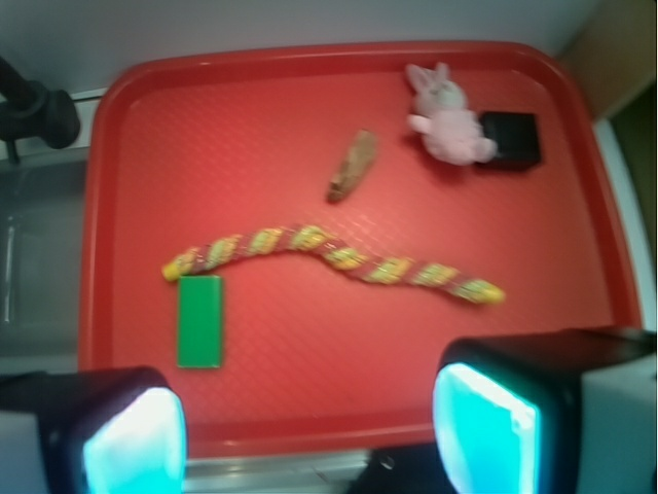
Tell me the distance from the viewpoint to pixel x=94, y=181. 24.4 centimeters
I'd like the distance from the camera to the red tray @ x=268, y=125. 26.5 centimeters
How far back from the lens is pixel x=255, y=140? 26.3 centimeters
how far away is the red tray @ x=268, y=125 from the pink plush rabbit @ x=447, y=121 13.4 centimeters
